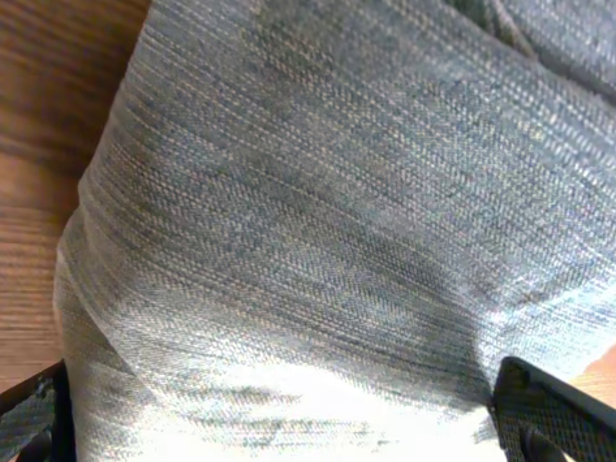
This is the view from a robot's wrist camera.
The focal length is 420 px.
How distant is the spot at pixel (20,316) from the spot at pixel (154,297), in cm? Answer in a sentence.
In the real scene, the spot at pixel (154,297) and the spot at pixel (20,316) are separated by 4.7 centimeters, point to point.

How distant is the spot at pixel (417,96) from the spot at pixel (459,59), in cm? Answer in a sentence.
In the real scene, the spot at pixel (459,59) and the spot at pixel (417,96) are separated by 1.0 centimeters, point to point.

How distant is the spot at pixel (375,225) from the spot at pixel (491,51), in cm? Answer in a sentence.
In the real scene, the spot at pixel (491,51) and the spot at pixel (375,225) are separated by 3.9 centimeters, point to point.

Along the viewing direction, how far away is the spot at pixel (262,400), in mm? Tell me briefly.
The depth of the spot at pixel (262,400) is 91 millimeters.

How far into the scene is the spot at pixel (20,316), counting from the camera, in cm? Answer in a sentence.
The spot at pixel (20,316) lies at roughly 9.9 centimeters from the camera.

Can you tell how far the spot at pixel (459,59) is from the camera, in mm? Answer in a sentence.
In this image, the depth of the spot at pixel (459,59) is roughly 78 millimeters.

